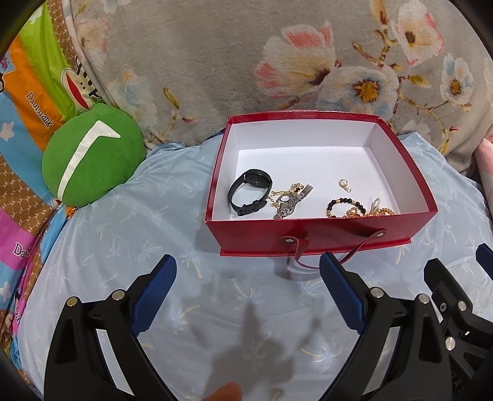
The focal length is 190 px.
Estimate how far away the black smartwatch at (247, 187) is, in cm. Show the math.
Actual size ≈ 6.7 cm
Endpoints: (238, 177), (263, 206)
Size in pixels = √((263 - 238)² + (206 - 177)²) = 38 px
Depth = focal length × actual size / size in pixels = 190 × 6.7 / 38 = 33.5 cm
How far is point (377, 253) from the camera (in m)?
0.235
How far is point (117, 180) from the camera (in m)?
0.461
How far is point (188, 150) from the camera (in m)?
0.477
